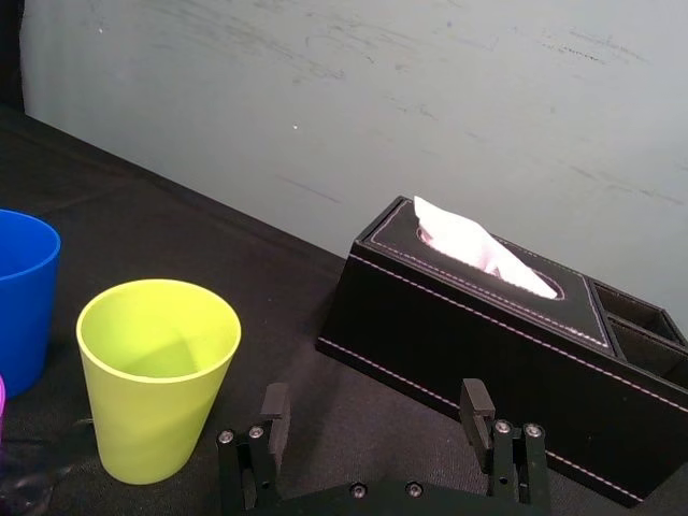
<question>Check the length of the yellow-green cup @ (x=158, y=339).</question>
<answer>9.1 cm.</answer>
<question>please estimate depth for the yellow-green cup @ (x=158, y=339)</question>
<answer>21.1 cm.</answer>
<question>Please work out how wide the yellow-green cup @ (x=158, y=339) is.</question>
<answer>5.5 cm.</answer>
